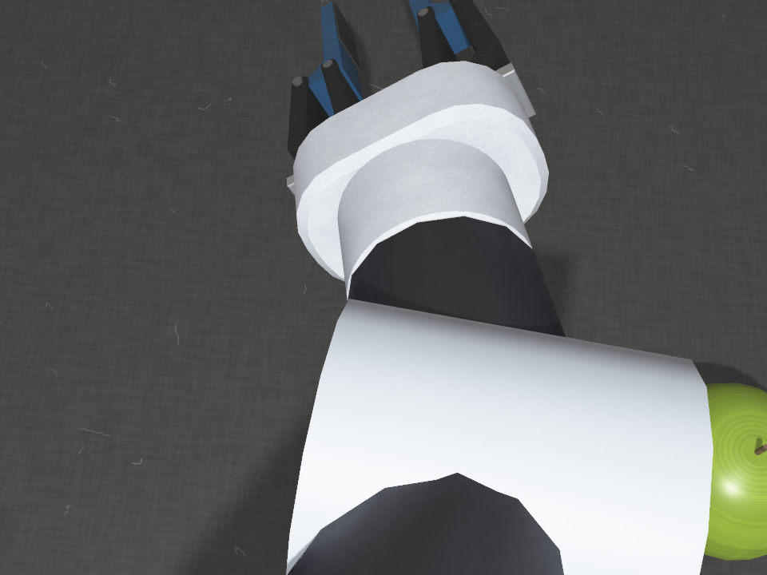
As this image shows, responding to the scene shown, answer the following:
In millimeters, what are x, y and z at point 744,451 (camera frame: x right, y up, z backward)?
(152, -69, -393)

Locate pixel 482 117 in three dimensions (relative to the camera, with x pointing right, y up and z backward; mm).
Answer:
(31, 54, -296)

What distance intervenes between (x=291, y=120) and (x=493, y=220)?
13.6 centimetres

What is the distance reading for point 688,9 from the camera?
0.571m

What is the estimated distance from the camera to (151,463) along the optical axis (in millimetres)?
466

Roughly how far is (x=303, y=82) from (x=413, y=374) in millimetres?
219

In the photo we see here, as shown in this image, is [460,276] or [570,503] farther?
[460,276]

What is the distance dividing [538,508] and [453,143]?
0.450 ft

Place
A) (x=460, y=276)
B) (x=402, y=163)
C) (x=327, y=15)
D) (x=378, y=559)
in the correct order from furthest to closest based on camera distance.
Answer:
(x=327, y=15), (x=402, y=163), (x=460, y=276), (x=378, y=559)

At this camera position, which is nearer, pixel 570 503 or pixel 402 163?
pixel 570 503

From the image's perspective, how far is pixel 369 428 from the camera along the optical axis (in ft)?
0.650

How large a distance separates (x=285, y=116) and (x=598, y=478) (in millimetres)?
389

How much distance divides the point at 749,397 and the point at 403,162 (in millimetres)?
216

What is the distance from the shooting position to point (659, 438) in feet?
0.647

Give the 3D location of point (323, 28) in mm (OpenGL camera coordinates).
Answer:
(-27, 117, -422)

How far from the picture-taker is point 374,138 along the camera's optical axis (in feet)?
0.993

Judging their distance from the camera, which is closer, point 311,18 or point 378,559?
point 378,559

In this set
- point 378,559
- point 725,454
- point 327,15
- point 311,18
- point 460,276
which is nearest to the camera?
point 378,559

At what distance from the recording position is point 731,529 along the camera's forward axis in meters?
0.394

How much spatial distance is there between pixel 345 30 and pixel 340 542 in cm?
29.5

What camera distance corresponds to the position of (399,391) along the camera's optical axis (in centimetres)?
20.1

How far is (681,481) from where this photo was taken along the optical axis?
0.635 ft

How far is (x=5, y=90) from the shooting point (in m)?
0.550
